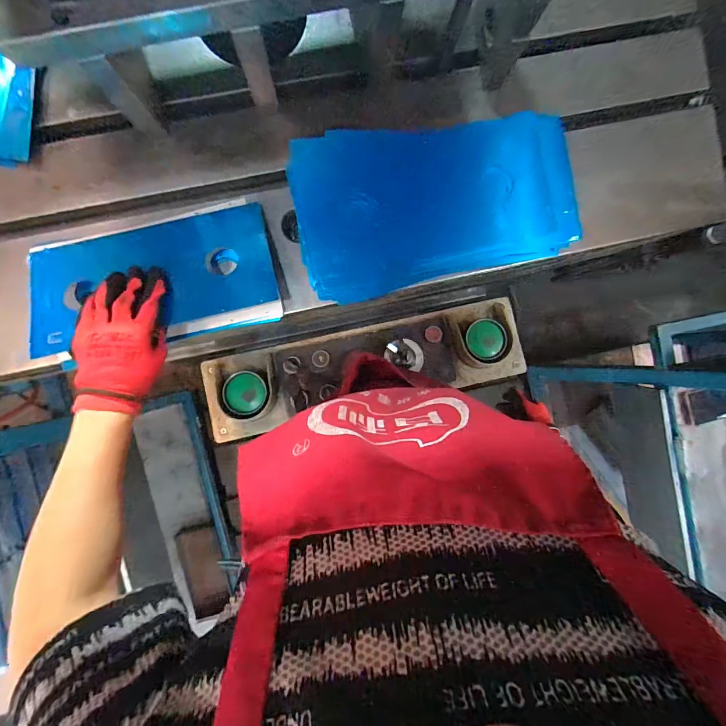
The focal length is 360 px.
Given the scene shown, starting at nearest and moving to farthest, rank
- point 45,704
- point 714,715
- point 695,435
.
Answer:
point 714,715 < point 45,704 < point 695,435

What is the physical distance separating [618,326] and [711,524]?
720 millimetres

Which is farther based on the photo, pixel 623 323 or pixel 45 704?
pixel 623 323

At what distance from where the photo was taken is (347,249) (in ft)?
1.50

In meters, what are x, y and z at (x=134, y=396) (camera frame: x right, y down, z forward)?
(-0.250, 0.037, 0.394)

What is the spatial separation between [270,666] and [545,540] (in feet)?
0.53

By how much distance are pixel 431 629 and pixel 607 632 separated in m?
0.08

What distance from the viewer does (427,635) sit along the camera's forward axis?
174 mm

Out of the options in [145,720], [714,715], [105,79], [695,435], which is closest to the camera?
[714,715]

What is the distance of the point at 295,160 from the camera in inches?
16.24

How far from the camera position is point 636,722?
14.3cm

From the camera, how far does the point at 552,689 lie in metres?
0.15

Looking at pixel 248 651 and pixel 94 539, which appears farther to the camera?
pixel 94 539

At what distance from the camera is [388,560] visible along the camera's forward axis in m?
0.20

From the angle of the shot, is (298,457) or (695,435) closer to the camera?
(298,457)

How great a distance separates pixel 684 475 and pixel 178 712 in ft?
3.30

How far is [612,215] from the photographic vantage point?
1.982 feet

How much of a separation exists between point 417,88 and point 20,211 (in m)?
0.55

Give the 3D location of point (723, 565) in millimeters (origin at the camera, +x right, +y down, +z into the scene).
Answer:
(757, 425, 757)

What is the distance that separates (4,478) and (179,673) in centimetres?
62.4

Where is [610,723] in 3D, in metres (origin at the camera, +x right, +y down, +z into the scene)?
(0.098, 0.142, 0.142)

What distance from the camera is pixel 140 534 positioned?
796mm

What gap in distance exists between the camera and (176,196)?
19.21 inches
